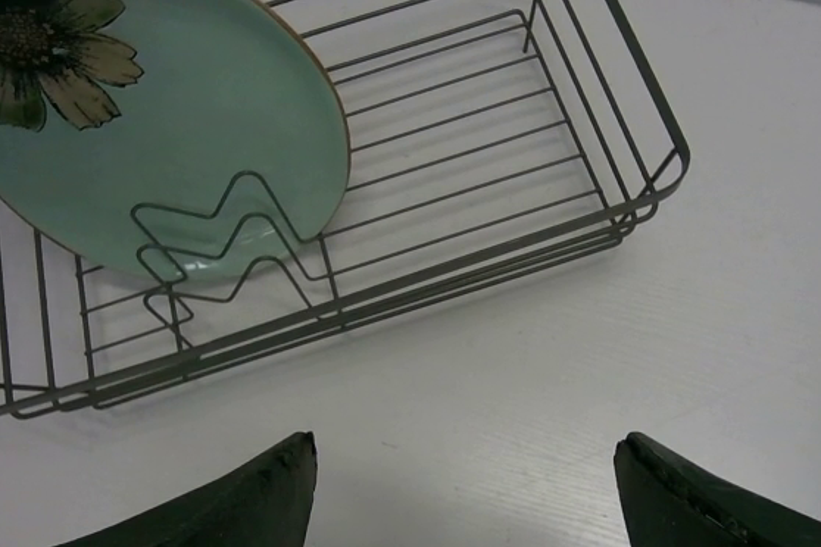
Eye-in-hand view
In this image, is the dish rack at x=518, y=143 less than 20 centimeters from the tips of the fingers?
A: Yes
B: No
B

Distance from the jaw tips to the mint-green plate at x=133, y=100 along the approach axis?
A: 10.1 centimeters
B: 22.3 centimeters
B

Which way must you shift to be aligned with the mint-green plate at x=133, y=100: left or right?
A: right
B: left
B

